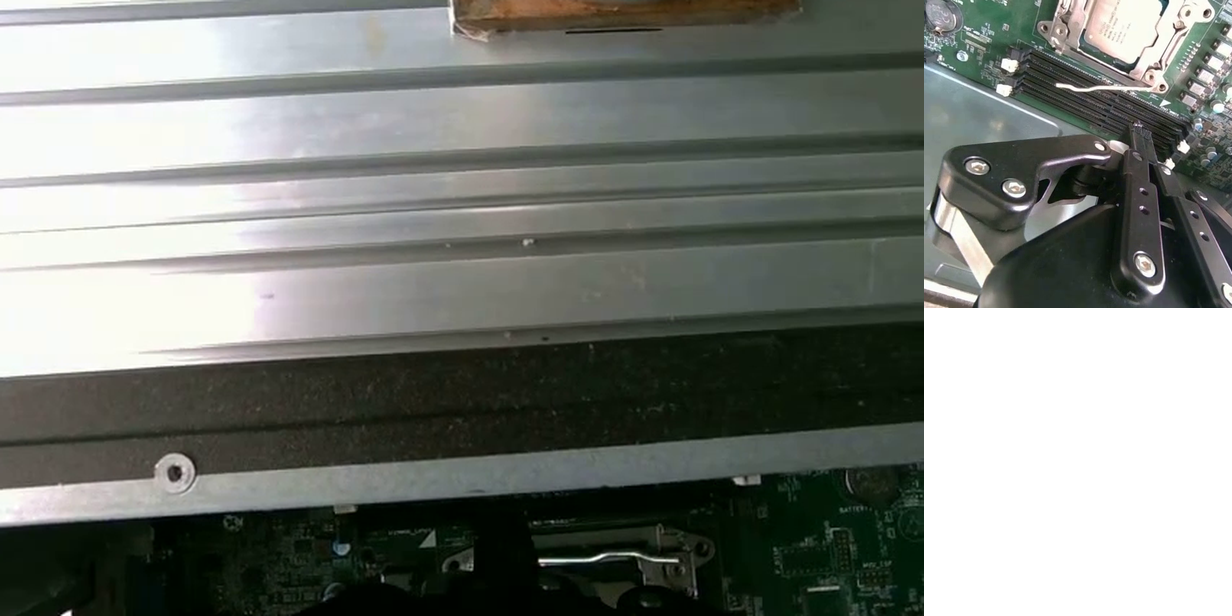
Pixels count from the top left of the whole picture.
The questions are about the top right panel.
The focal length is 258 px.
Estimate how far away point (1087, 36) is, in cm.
17.0
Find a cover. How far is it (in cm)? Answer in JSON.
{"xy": [1168, 36], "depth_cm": 16.7}
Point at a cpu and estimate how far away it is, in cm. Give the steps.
Pixel: (1120, 22)
Endpoints: (1089, 19), (1156, 35)
Size in the image = √((1156 - 1089)² + (35 - 19)²) = 69 px
Physical size ≈ 4.5 cm
Distance from the camera = focal length × physical size / size in the image = 258 × 4.5 / 69 = 16.8 cm
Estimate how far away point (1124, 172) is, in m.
0.108
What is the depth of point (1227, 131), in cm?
21.2
